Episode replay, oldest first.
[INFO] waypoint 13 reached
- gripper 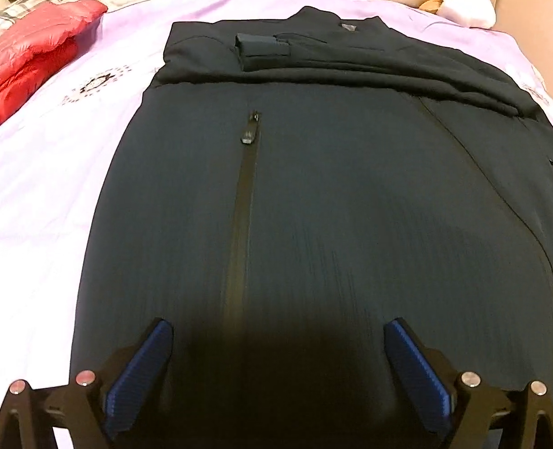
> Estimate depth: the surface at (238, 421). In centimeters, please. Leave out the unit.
8.5
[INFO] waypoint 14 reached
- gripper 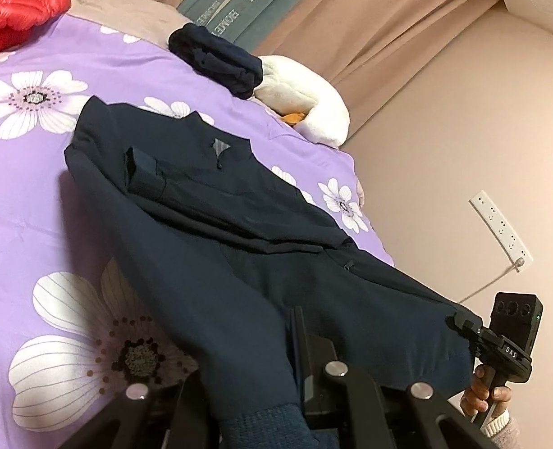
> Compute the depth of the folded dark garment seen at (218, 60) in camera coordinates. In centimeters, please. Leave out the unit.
69.4
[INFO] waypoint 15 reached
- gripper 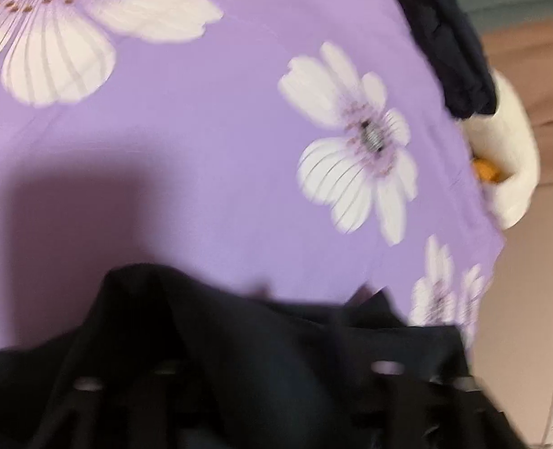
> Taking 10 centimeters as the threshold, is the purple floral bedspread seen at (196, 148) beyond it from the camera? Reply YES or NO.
YES
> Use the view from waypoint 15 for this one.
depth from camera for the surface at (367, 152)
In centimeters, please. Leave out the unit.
25.7
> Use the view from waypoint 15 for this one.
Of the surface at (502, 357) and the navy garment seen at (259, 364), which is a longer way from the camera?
surface at (502, 357)
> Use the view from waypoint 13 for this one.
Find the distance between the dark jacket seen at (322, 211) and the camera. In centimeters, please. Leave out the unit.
14.3
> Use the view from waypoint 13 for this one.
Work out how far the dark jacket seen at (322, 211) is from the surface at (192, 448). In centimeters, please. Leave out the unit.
12.6
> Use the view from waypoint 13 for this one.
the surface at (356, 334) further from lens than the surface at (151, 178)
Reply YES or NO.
NO
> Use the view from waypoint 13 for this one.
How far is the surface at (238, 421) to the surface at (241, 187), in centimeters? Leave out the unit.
11.7
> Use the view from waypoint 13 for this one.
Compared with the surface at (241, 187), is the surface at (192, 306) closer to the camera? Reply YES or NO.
YES
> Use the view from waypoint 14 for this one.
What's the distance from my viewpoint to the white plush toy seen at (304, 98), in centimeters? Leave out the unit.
93.8
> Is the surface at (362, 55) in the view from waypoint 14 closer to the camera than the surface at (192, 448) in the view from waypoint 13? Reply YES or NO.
NO
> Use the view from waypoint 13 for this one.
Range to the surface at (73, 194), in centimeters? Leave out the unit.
17.2
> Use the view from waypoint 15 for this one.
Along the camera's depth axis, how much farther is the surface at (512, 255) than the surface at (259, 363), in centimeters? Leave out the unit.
96.9
